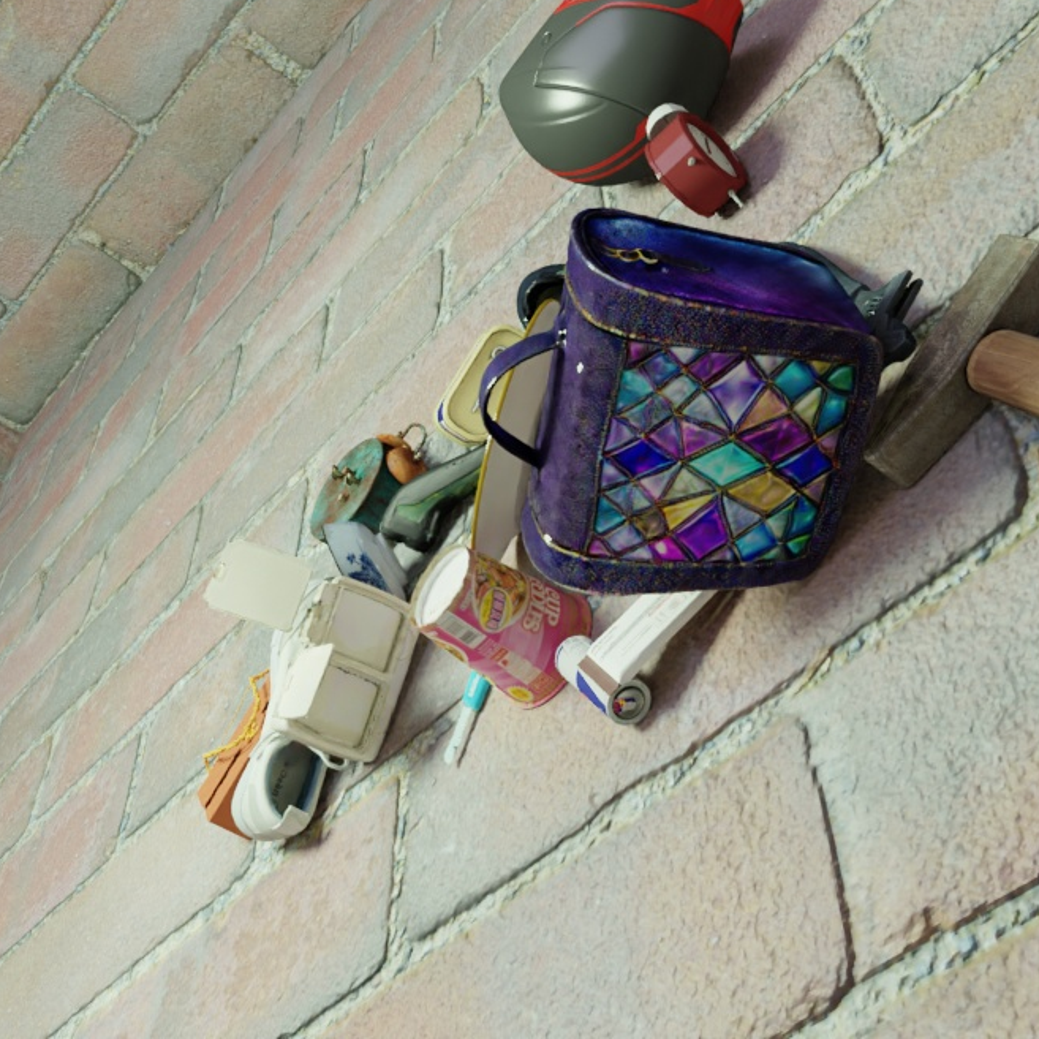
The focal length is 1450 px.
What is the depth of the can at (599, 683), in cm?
99.1
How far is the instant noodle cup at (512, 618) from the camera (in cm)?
107.4
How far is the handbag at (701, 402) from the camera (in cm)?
87.8
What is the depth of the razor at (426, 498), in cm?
134.2
